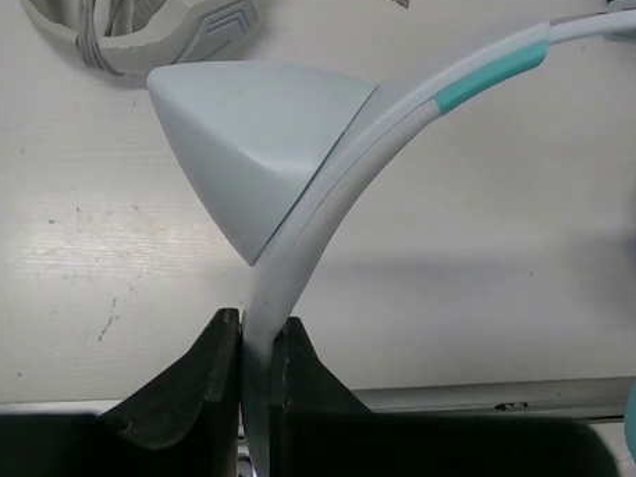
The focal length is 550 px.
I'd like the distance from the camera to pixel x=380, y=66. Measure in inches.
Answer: 21.6 in.
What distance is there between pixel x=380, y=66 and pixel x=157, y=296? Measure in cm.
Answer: 31.0 cm.
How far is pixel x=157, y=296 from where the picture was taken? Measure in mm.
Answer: 490 mm.
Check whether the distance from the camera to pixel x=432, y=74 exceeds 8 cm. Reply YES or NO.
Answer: YES.
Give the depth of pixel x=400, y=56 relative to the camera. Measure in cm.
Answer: 55.4 cm.
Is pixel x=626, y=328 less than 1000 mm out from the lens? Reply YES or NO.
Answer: YES.
